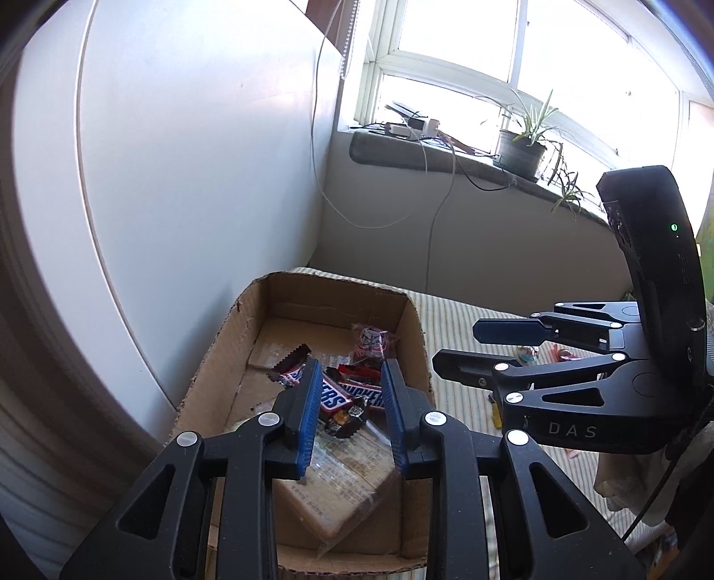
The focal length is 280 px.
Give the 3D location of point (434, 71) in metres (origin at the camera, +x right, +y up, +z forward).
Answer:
(0.397, 1.081, 0.946)

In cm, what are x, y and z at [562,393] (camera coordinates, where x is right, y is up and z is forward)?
(7.8, -3.6, 7.5)

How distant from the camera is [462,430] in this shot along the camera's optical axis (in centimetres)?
6.9

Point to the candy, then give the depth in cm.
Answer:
(370, 342), 25.1 cm

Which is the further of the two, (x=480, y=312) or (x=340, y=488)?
(x=480, y=312)

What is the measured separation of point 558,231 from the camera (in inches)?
23.78

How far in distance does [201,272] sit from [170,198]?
3.13 inches

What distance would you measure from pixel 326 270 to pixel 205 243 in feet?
1.929

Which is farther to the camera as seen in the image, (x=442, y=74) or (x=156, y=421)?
(x=442, y=74)

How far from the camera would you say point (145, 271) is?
0.138 m

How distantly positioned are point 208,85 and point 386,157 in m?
0.522

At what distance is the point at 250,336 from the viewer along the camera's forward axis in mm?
260

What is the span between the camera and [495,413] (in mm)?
241

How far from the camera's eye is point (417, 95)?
106.4 cm

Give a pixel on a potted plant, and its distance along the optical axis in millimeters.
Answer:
(521,147), 535 millimeters

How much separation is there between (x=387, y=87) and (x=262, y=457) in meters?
1.476

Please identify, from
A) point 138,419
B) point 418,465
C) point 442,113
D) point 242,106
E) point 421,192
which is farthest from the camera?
point 442,113

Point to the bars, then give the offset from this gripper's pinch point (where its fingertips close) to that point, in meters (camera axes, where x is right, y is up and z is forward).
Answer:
[343, 396], offset (-0.006, -0.034, 0.048)

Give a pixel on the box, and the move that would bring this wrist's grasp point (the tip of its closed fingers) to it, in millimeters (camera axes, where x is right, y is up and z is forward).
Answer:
(409,321), offset (58, 9, 139)

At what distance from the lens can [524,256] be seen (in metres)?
0.662

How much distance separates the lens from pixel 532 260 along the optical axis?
26.15 inches
